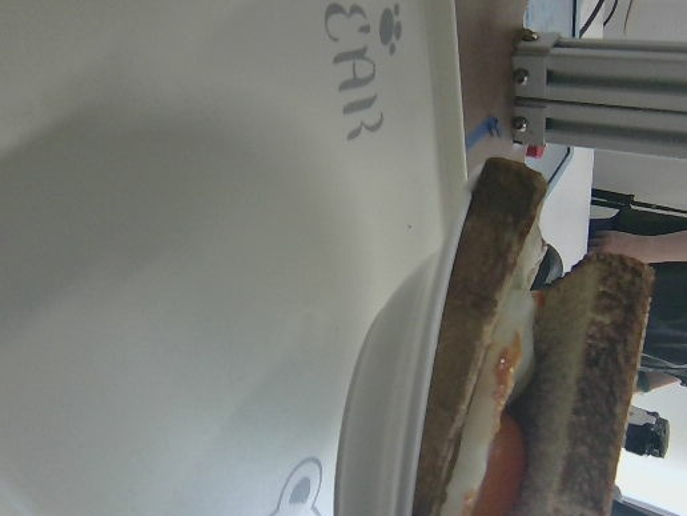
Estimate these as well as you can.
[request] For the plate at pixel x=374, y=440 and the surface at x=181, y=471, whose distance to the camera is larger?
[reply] the surface at x=181, y=471
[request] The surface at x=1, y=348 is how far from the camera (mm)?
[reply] about 147 millimetres
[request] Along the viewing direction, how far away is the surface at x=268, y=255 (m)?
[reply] about 0.227 metres
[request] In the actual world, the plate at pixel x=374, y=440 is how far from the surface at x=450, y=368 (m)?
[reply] about 0.026 metres
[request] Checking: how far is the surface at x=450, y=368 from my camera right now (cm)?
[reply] about 15.5 centimetres
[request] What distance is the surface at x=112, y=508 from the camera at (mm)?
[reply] about 187 millimetres
